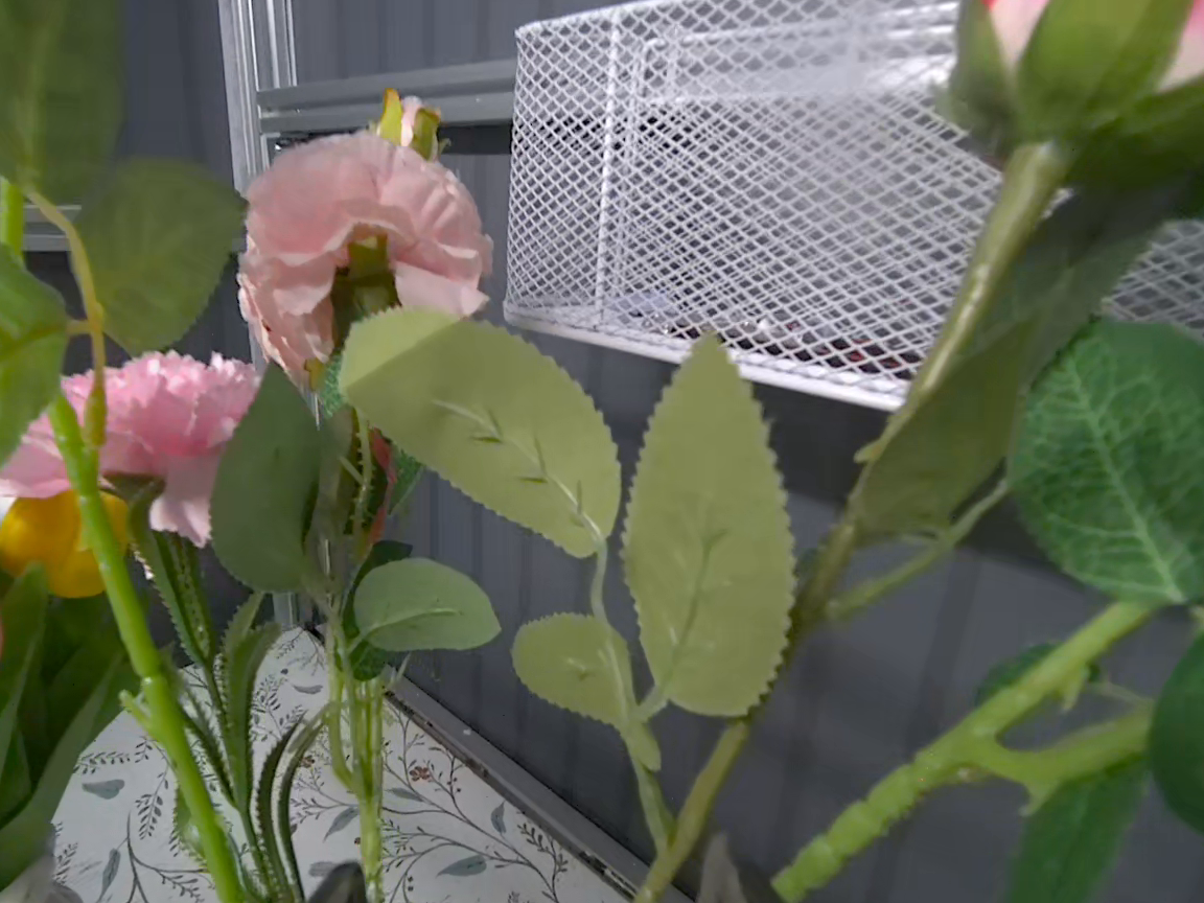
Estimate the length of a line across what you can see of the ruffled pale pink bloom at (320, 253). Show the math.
Actual size ≈ 7.2 cm
Edge pixels: (238, 283), (471, 199)
Apparent size = √((471 - 238)² + (283 - 199)²) = 248 px
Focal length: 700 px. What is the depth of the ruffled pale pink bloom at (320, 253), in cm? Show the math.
Distance from the camera = focal length · actual size / apparent size = 700 · 7.2 / 248 = 20.3 cm
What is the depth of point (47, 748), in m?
0.233
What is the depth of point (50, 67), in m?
0.130
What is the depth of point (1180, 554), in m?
0.088
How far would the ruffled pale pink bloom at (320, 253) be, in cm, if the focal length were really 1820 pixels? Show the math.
Distance from the camera = focal length · actual size / apparent size = 1820 · 7.2 / 248 = 52.8 cm
